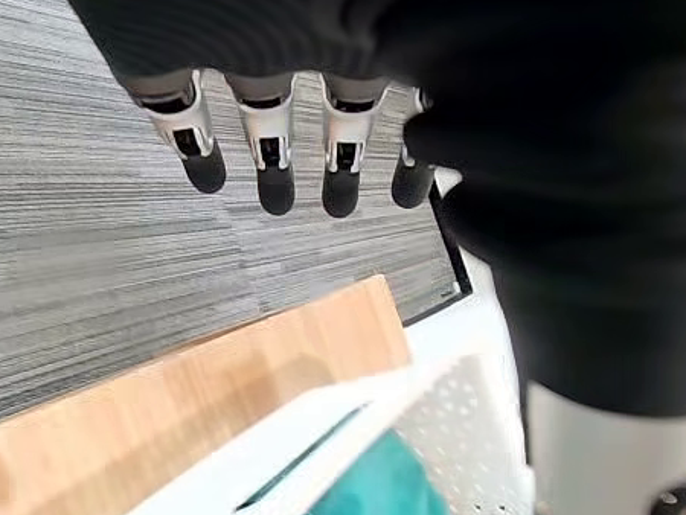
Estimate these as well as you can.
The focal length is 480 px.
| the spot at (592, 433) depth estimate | 71 millimetres. |
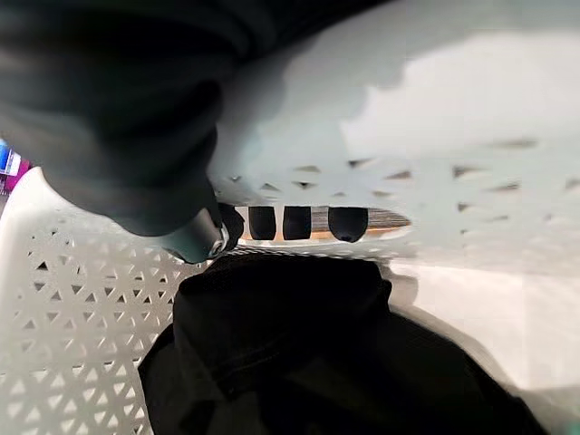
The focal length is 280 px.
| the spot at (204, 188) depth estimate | 79 millimetres. |
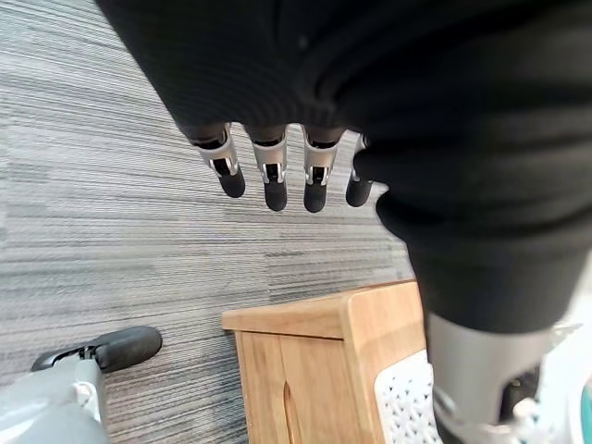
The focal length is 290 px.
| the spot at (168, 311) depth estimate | 525 millimetres. |
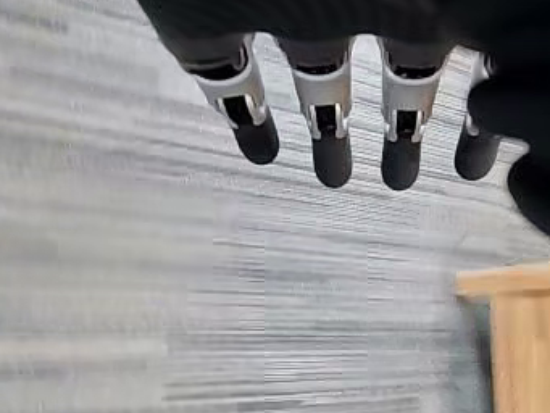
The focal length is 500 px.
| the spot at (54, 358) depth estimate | 522 millimetres. |
